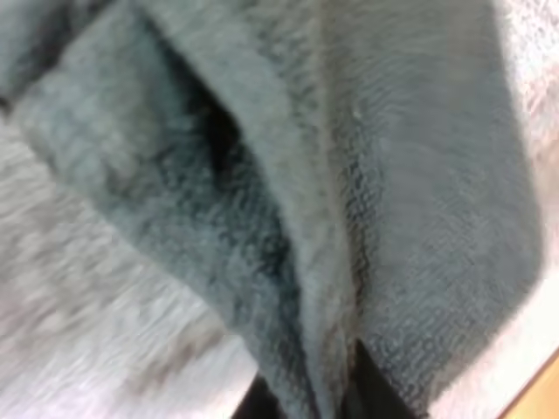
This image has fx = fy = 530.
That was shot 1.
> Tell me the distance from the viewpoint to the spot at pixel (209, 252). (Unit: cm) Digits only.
10.8
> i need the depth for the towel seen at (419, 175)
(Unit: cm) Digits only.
13.9
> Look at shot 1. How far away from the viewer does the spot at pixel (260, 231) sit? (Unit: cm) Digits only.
10.9
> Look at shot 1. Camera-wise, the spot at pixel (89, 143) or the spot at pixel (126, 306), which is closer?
spot at pixel (89, 143)
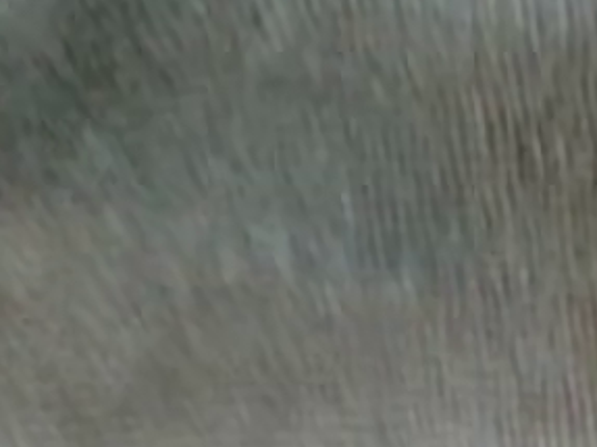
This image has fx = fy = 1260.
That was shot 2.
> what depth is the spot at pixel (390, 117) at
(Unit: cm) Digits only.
18.1
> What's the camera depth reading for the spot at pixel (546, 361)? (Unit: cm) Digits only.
19.1
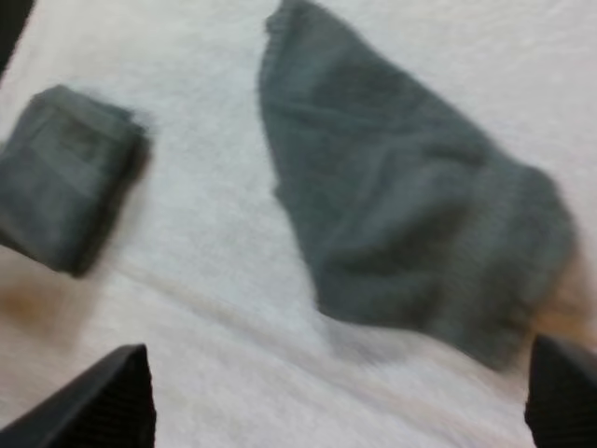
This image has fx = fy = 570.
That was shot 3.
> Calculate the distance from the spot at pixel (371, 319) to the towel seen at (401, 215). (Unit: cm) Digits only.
7.9
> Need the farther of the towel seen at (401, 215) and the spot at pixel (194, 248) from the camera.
spot at pixel (194, 248)
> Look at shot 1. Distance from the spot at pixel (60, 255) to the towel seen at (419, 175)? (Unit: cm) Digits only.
9.0
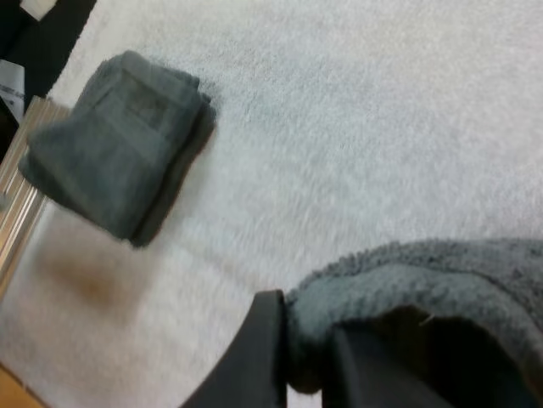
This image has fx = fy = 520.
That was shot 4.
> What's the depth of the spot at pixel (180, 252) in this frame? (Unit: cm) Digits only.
45.0
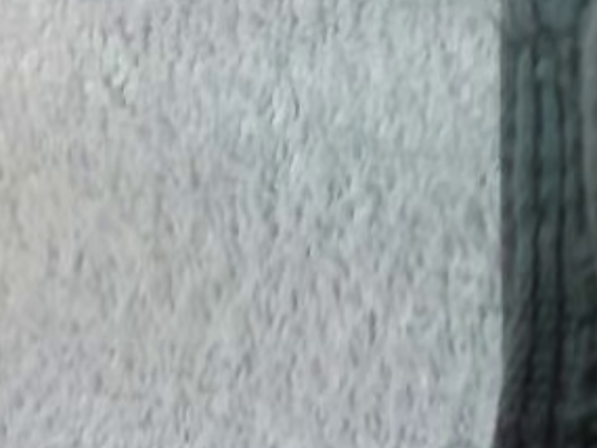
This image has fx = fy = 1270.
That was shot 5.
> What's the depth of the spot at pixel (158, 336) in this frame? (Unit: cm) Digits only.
23.7
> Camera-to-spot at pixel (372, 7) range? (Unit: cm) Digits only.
19.8
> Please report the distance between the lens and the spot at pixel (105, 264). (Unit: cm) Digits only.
24.2
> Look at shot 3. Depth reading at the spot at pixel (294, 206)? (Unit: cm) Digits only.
45.6
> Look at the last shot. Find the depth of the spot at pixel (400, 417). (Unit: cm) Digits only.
20.5
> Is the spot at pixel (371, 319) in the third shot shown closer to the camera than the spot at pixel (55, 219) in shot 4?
Yes
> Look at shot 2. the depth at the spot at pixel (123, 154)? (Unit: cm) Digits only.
18.9
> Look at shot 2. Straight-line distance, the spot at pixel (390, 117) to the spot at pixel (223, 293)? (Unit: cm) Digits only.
3.8
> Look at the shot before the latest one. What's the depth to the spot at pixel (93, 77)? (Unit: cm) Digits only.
51.5
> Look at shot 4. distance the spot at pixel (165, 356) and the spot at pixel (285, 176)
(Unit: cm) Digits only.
17.8
